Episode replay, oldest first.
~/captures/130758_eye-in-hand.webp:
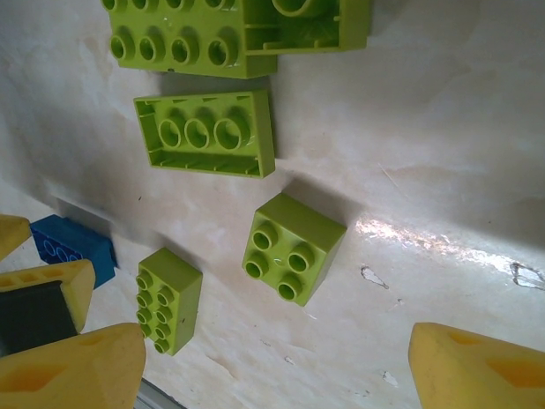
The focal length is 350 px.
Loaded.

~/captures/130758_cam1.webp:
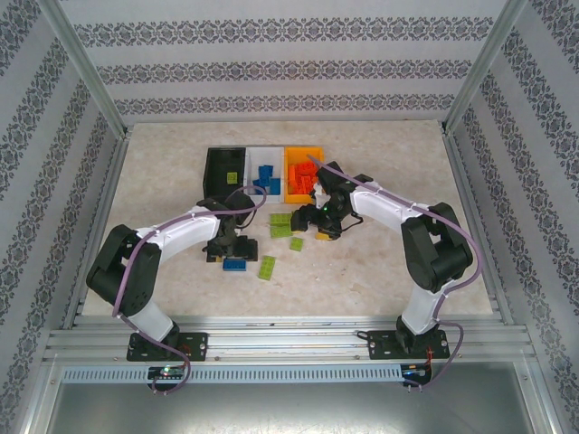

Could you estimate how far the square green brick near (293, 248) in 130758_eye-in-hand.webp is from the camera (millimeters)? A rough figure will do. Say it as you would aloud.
One hundred twenty-eight millimetres
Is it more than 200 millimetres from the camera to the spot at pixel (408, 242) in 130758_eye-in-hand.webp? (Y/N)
N
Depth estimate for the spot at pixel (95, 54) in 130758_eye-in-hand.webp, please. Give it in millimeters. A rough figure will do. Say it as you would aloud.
One hundred seventy-four millimetres
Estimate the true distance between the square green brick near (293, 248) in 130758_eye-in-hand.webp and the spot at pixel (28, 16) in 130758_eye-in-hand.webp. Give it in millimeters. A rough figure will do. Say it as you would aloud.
One hundred ninety-four millimetres
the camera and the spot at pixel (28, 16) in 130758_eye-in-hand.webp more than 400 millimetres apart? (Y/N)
N
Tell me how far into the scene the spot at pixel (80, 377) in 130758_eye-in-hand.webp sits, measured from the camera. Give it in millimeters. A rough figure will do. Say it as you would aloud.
Sixty-four millimetres
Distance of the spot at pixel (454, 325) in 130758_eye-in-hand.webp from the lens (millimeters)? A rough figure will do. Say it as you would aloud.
One hundred twenty-seven millimetres
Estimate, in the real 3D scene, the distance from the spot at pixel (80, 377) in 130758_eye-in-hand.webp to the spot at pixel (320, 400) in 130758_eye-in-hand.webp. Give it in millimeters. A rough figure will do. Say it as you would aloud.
One hundred fifty-eight millimetres
